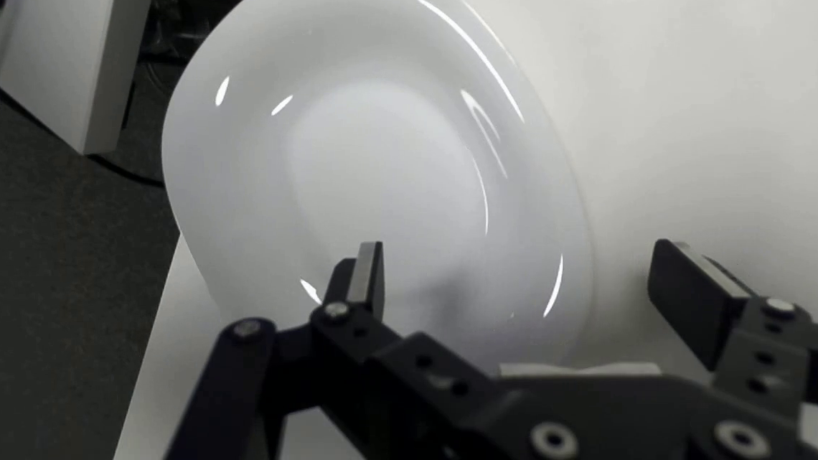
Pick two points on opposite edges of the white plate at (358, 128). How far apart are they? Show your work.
Actual size ~ 21.8 cm
Opposite edges: (169, 110), (578, 194)
Apparent size = sqrt((578 - 169)**2 + (194 - 110)**2) = 418 px
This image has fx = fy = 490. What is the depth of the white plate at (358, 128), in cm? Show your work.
Distance = focal length * actual size / apparent size = 490 * 21.8 / 418 = 25.6 cm
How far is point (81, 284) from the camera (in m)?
1.800
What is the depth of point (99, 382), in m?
1.894
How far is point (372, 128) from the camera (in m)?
0.252
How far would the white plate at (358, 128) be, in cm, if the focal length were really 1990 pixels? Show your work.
Distance = focal length * actual size / apparent size = 1990 * 21.8 / 418 = 103.8 cm
